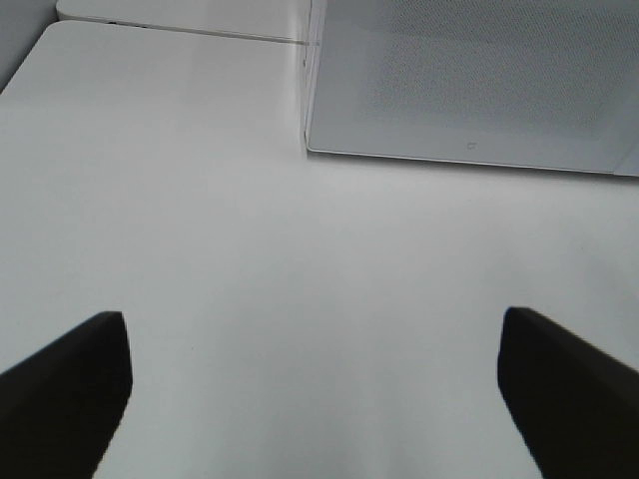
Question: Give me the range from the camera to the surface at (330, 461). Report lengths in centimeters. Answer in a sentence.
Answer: From the viewpoint of this photo, the surface at (330, 461) is 34.1 centimeters away.

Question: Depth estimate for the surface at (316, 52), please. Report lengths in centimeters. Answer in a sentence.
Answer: From the viewpoint of this photo, the surface at (316, 52) is 44.2 centimeters away.

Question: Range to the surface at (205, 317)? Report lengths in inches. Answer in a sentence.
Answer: From the lens, the surface at (205, 317) is about 15.9 inches away.

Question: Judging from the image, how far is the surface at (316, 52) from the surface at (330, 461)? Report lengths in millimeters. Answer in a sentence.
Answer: As the crow flies, the surface at (316, 52) to the surface at (330, 461) is 331 millimeters.

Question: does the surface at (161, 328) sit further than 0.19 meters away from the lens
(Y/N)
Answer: Y

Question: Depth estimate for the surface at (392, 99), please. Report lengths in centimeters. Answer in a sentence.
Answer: The depth of the surface at (392, 99) is 46.9 centimeters.

